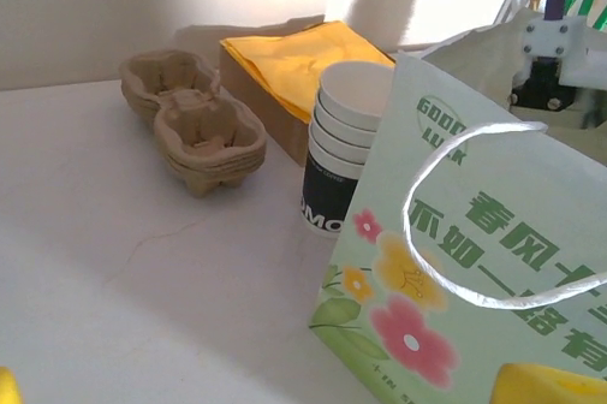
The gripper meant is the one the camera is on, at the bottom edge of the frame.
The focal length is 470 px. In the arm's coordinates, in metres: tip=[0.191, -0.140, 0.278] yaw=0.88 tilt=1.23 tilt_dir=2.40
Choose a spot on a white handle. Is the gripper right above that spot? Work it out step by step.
White handle: at (581, 286)
Spot straight below the gripper: below the image
Offset right in the image ≈ 0.139 m
Offset up in the image ≈ 0.069 m
Image right, in the arm's axes = (cos(yaw), sin(yaw)) = (cos(0.88), sin(0.88)) = (0.637, 0.771)
Image up, in the arm's axes = (-sin(yaw), cos(yaw)) = (-0.771, 0.637)
Move = offset right × image right + offset up × image up = 0.139 × (0.637, 0.771) + 0.069 × (-0.771, 0.637) = (0.035, 0.151) m
Goal = tip + move = (0.191, -0.140) + (0.035, 0.151) = (0.226, 0.011) m
Length of the move = √(0.035² + 0.151²) = 0.155 m
Lined up (within 0.02 m)? 0.155 ≥ 0.02, so no
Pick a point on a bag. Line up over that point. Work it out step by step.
Bag: at (515, 218)
Spot straight below the gripper: below the image
Offset right in the image ≈ 0.122 m
Offset up in the image ≈ 0.102 m
Image right, in the arm's axes = (cos(yaw), sin(yaw)) = (cos(0.88), sin(0.88)) = (0.637, 0.771)
Image up, in the arm's axes = (-sin(yaw), cos(yaw)) = (-0.771, 0.637)
Move = offset right × image right + offset up × image up = 0.122 × (0.637, 0.771) + 0.102 × (-0.771, 0.637) = (-0.001, 0.159) m
Goal = tip + move = (0.191, -0.140) + (-0.001, 0.159) = (0.190, 0.019) m
Length of the move = √((-0.001)² + 0.159²) = 0.159 m
Lined up to begin with (within 0.02 m)? 0.159 ≥ 0.02, so no
